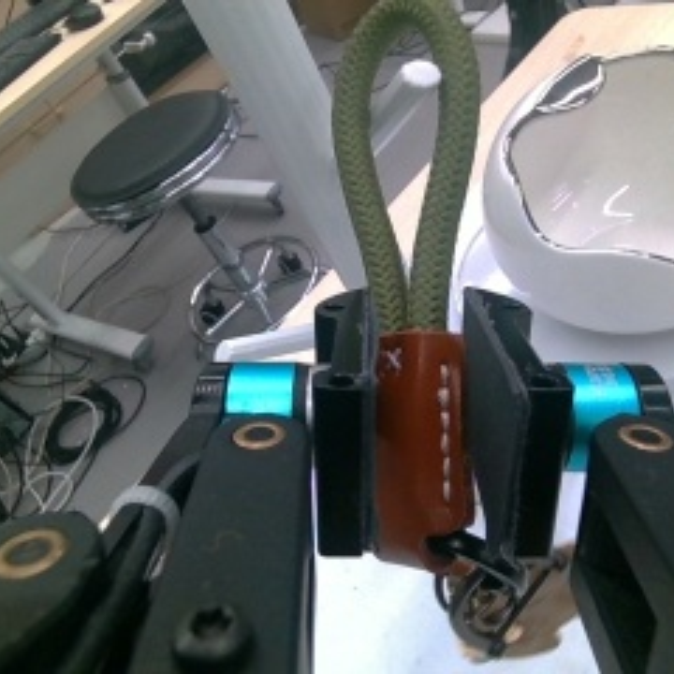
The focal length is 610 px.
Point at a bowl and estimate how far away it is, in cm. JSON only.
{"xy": [644, 189], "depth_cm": 30.7}
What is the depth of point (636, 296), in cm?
24.7
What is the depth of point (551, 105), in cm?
26.5
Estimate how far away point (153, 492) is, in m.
0.07
